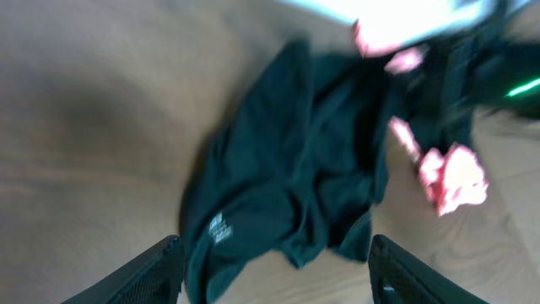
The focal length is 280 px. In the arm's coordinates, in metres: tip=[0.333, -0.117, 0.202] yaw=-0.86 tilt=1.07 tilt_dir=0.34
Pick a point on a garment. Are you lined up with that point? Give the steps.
Garment: at (287, 176)
Where the gripper would land if lowered vertically: (145, 279)
Error right in the image ≈ 0.150 m
Error up in the image ≈ 0.132 m
Image right, in the arm's axes = (cos(yaw), sin(yaw)) = (cos(-0.86), sin(-0.86)) = (0.652, -0.758)
Image up, in the arm's axes = (-sin(yaw), cos(yaw)) = (0.758, 0.652)
Move = error right * image right + error up * image up = 0.150 * (0.652, -0.758) + 0.132 * (0.758, 0.652) = (0.198, -0.028) m
Target = tip + move = (0.333, -0.117) + (0.198, -0.028) = (0.531, -0.145) m
Length of the move = sqrt(0.198^2 + (-0.028)^2) = 0.200 m
Lined up (within 0.02 m)? 0.200 >= 0.02, so no
